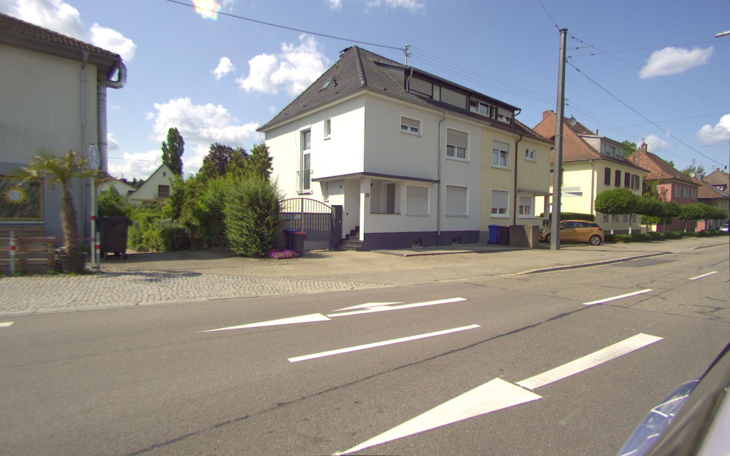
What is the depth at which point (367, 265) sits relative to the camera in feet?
39.5

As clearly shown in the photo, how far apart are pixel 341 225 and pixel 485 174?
959 centimetres

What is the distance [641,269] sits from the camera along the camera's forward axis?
1226 centimetres

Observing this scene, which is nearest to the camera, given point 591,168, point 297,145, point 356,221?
point 356,221

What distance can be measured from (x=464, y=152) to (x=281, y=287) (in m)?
15.5

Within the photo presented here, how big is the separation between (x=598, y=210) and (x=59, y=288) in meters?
36.1

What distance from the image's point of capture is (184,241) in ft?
73.7

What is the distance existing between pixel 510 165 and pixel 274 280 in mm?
19370

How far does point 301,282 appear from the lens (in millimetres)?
9053

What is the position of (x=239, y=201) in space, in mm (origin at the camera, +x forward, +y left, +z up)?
(13331, 4267, 740)

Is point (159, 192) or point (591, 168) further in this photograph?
point (159, 192)

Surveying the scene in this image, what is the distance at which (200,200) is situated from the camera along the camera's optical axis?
16944mm

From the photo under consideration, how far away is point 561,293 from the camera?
809cm

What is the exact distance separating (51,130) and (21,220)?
308 centimetres

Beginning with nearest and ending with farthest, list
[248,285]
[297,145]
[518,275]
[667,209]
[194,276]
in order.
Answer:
[248,285] → [194,276] → [518,275] → [297,145] → [667,209]

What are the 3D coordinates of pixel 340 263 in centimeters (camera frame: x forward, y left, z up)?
(1237, 65, -126)

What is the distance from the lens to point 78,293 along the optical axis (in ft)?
24.2

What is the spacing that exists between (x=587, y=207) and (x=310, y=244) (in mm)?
27376

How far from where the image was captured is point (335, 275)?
33.4 feet

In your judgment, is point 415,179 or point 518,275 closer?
point 518,275

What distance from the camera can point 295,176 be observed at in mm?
20683

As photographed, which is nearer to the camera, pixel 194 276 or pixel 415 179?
pixel 194 276

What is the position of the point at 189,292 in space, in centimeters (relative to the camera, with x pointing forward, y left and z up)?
(779, 352, -137)
